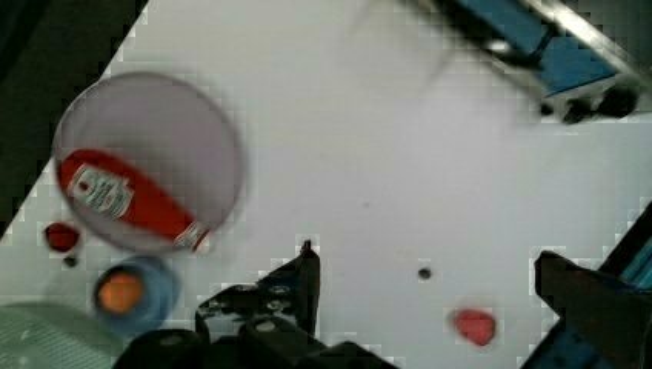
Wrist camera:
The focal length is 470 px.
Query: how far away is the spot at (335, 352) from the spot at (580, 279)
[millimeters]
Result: It comes to 95 mm.
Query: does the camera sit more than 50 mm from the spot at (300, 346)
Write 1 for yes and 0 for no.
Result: 1
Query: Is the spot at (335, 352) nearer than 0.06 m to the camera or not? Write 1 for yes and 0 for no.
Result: 0
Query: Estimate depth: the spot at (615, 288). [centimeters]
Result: About 12.9 cm from the camera.
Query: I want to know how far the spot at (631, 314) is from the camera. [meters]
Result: About 0.120 m.
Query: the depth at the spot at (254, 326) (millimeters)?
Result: 102 mm, roughly.
